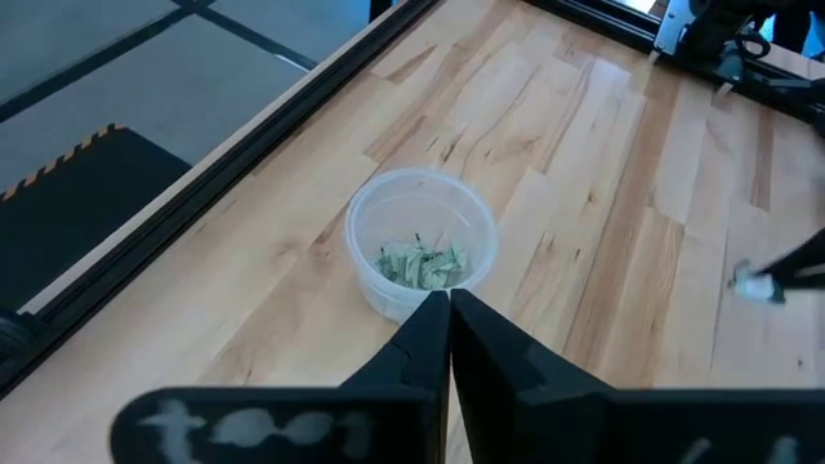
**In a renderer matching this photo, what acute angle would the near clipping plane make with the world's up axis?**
56°.

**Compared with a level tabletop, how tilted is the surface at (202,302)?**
0°.

